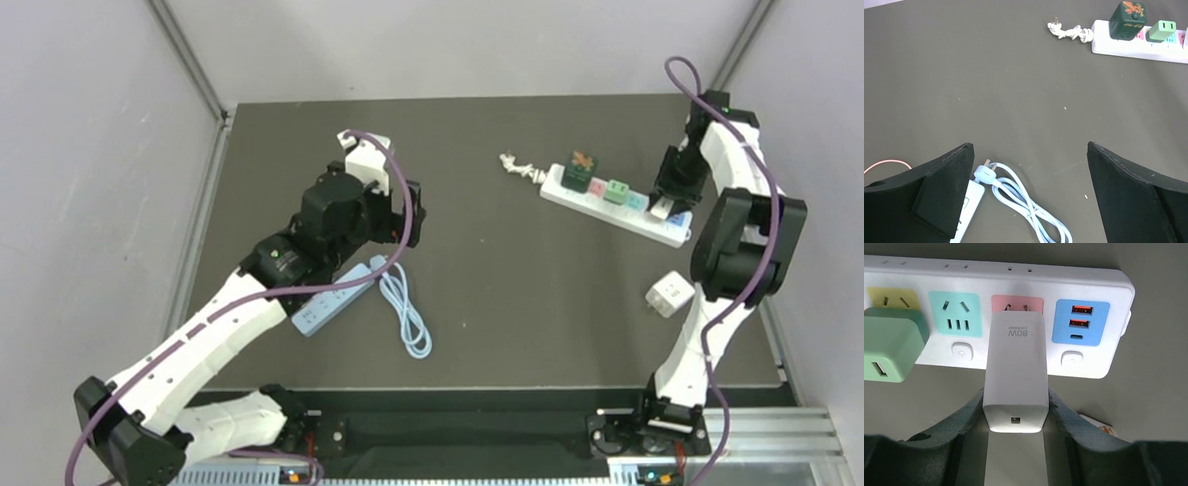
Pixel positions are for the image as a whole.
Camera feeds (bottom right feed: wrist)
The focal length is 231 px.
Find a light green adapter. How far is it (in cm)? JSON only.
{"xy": [879, 348], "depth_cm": 12.8}
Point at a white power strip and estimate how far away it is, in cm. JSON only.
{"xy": [1093, 287], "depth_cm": 13.6}
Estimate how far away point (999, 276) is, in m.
0.138
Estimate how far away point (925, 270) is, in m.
0.141
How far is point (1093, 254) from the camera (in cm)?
15.2
